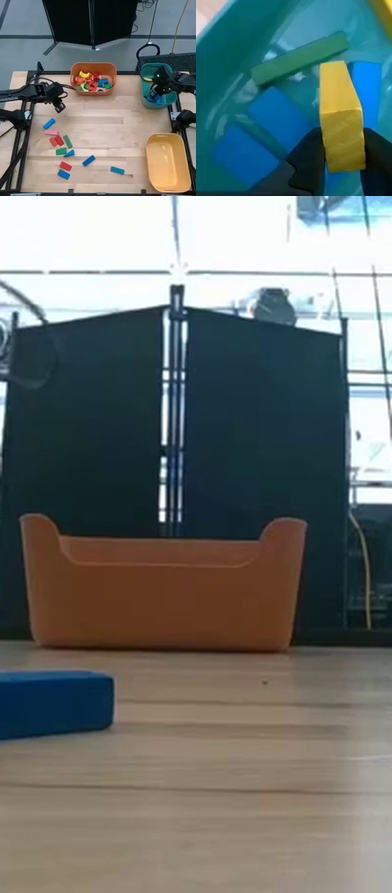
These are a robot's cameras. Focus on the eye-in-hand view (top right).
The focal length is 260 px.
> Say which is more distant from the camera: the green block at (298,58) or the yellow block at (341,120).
The green block
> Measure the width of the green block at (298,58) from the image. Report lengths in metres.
0.016 m
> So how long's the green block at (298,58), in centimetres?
7.6 cm
